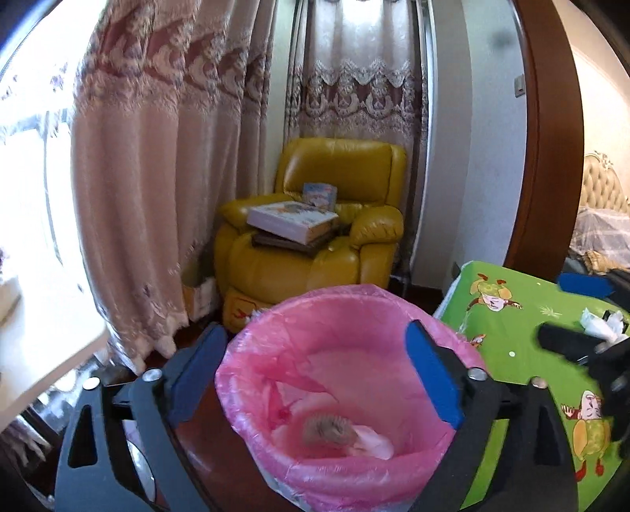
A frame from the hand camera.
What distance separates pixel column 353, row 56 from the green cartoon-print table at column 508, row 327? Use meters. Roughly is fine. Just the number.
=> 1.94
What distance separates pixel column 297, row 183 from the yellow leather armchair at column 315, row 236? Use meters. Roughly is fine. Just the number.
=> 0.67
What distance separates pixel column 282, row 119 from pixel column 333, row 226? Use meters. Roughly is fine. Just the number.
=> 1.02
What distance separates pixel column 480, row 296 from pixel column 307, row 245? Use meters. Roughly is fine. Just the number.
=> 0.71
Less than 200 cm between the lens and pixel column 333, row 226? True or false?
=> True
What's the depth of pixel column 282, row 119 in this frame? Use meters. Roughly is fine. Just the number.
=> 1.59
